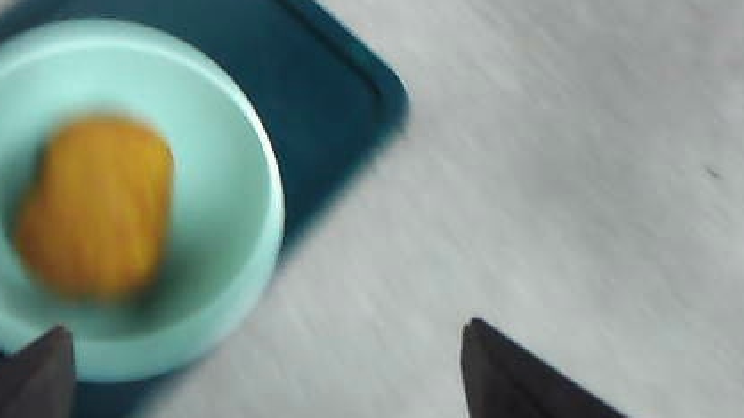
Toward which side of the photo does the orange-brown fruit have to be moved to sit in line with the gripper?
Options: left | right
right
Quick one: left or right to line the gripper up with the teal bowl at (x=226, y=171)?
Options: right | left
left
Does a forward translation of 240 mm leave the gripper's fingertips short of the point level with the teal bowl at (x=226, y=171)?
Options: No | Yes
No
